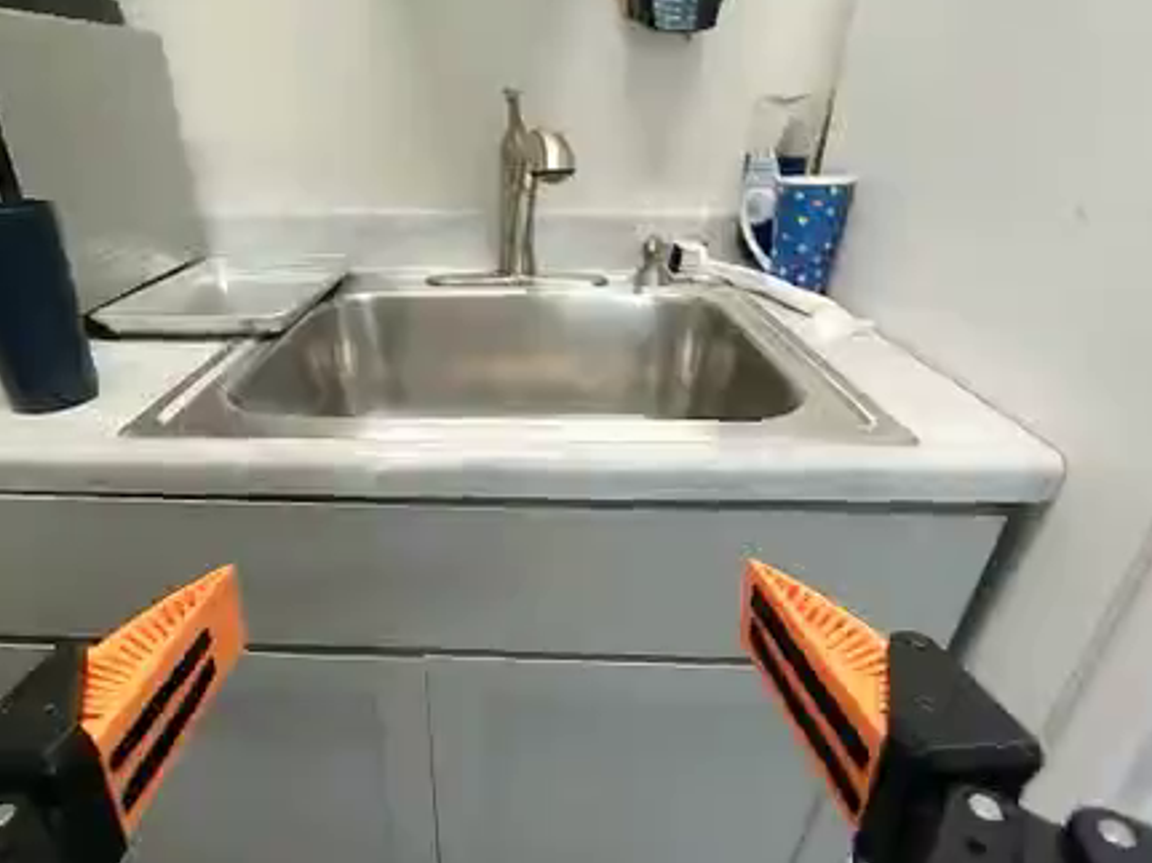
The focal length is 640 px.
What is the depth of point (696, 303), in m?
0.852
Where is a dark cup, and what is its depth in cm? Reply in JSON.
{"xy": [1, 247], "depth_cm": 48.3}
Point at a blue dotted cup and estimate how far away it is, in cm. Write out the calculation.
Location: (811, 201)
Edges: (793, 282), (819, 176)
Size in pixels = sqrt((819 - 793)^2 + (282 - 176)^2) = 109 px
Physical size ≈ 12.8 cm
Distance = focal length * physical size / size in pixels = 640 * 12.8 / 109 = 75.2 cm
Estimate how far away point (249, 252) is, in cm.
99.7
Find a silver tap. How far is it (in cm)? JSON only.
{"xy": [535, 158], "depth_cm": 67.8}
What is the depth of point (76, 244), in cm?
68.7
